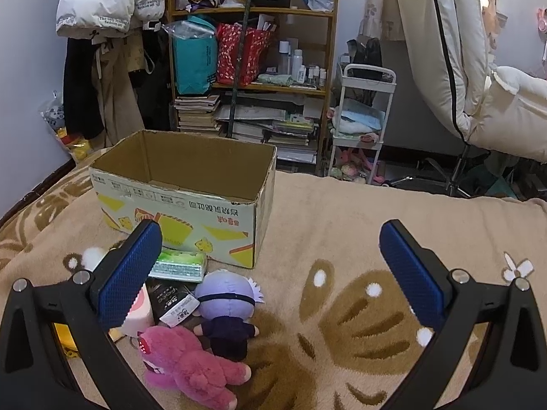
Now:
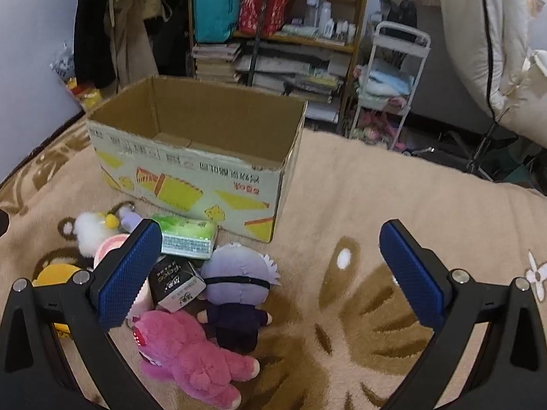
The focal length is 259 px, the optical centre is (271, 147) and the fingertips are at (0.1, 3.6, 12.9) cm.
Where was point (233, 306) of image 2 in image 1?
[223, 319]
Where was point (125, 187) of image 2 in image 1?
[124, 227]
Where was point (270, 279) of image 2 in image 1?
[254, 297]
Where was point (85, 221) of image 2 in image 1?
[89, 256]
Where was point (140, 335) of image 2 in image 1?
[144, 343]
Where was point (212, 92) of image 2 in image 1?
[196, 142]
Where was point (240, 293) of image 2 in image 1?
[229, 307]
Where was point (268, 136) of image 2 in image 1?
[244, 177]
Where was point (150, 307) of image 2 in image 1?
[153, 324]
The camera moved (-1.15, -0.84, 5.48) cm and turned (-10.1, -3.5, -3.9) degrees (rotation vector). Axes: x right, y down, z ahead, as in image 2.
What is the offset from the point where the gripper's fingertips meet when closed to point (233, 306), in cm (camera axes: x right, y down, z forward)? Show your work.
Match in image 1: (223, 319)
Lens distortion: too large to triangulate
Estimated depth ≈ 19.7 cm
Right of the camera ≈ -3.4 cm
Down from the camera ≈ 14.2 cm
Offset = (right, down, depth) - fingertips = (-3.4, 14.2, 19.7) - (0.1, 3.6, 12.9) = (-3.5, 10.6, 6.8) cm
Between the fingers? no
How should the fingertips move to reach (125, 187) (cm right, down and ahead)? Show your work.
Match in image 1: (124, 227)
Lens distortion: too large to triangulate
Estimated depth ≈ 30.1 cm
Right of the camera ≈ -19.2 cm
Down from the camera ≈ 5.4 cm
Offset = (right, down, depth) - fingertips = (-19.2, 5.4, 30.1) - (0.1, 3.6, 12.9) = (-19.3, 1.8, 17.2) cm
Between the fingers? no
